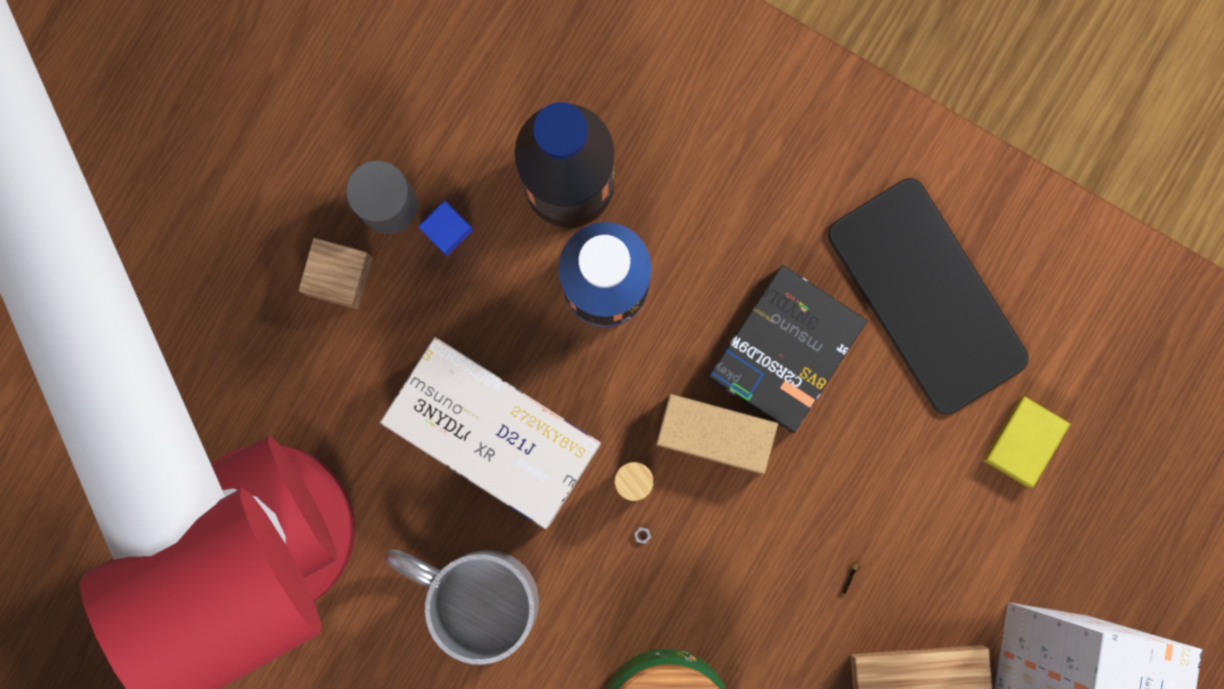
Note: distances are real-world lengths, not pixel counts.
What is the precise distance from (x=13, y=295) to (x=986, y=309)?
0.638 metres

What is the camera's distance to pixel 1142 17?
2.330 metres

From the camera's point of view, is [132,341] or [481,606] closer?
[132,341]

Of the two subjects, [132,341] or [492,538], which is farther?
[492,538]

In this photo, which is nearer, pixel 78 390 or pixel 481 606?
pixel 78 390

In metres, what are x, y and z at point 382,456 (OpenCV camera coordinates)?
(-0.151, 0.074, 1.475)

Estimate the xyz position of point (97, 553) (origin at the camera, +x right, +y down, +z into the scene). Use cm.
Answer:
(-33.8, 13.7, 147.1)

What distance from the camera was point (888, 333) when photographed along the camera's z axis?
1.472 metres

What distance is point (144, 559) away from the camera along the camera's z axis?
1.111 metres

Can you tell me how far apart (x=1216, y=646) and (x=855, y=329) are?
0.316 meters

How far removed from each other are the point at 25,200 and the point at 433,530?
0.413 metres

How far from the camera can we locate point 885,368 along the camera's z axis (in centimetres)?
147.8

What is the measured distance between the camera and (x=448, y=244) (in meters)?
1.458

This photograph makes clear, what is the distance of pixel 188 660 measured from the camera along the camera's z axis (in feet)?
3.604

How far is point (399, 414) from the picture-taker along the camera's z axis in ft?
4.592

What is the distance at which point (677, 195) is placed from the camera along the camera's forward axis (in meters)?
1.485

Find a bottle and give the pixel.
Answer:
(605,274)

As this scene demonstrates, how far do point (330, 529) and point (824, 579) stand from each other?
32.4cm
